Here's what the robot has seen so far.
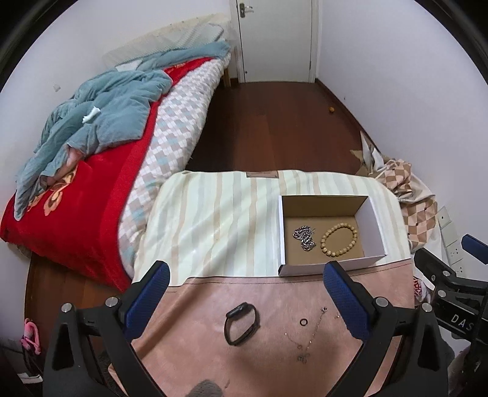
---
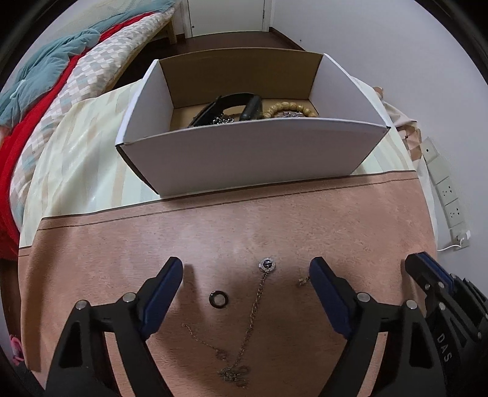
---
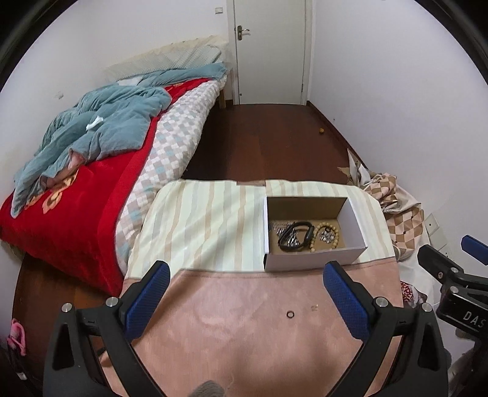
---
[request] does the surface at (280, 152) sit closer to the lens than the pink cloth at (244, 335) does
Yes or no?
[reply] No
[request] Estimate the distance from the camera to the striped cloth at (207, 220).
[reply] 39.2 cm
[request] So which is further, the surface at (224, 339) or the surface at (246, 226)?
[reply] The surface at (246, 226)
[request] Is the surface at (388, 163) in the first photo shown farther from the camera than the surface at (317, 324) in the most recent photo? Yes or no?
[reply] Yes
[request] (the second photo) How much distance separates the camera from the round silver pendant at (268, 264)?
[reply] 12.8 cm
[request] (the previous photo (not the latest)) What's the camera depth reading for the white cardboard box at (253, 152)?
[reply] 11.2 cm
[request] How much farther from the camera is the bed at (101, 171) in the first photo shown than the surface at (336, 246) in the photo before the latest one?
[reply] 27.9 cm
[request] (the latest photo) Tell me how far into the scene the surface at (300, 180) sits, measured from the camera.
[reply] 114.6 cm
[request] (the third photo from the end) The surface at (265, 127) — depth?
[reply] 127.8 cm
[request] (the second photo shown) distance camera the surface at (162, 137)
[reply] 8.5 cm
